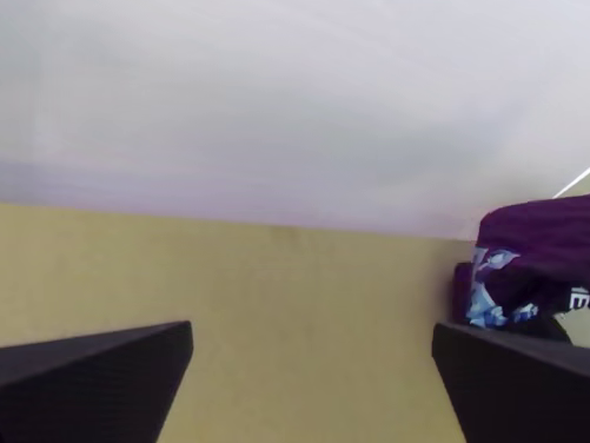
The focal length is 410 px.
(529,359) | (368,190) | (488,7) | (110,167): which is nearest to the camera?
(529,359)

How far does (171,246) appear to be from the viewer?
455 millimetres

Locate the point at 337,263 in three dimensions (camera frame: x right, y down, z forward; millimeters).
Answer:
(60, 59, 573)

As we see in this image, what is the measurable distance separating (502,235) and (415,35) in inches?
10.78

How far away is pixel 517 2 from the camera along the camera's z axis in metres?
0.44

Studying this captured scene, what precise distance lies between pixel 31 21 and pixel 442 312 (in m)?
0.70

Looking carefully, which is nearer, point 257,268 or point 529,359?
point 529,359

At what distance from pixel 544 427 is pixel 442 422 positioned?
1.773 ft

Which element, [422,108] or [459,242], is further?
[459,242]

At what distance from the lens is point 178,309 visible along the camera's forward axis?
1.371 ft

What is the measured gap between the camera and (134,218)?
1.472 ft

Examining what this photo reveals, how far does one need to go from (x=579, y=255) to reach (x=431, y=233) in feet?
2.04

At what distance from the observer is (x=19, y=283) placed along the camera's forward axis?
33.8cm

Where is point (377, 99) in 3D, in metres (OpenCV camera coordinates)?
(0.117, -0.175, 0.555)

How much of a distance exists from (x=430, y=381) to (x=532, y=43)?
0.54 m

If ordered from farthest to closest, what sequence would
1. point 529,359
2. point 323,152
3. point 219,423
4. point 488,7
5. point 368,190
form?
point 368,190
point 323,152
point 488,7
point 219,423
point 529,359

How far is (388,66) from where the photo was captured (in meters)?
0.51

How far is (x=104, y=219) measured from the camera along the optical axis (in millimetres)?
427

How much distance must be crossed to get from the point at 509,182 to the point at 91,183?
2.870 ft

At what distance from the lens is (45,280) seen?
355 millimetres

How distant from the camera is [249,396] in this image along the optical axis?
15.87 inches

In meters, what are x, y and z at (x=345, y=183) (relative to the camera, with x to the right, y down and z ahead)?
(0.090, -0.068, 0.719)

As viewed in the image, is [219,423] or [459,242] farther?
[459,242]
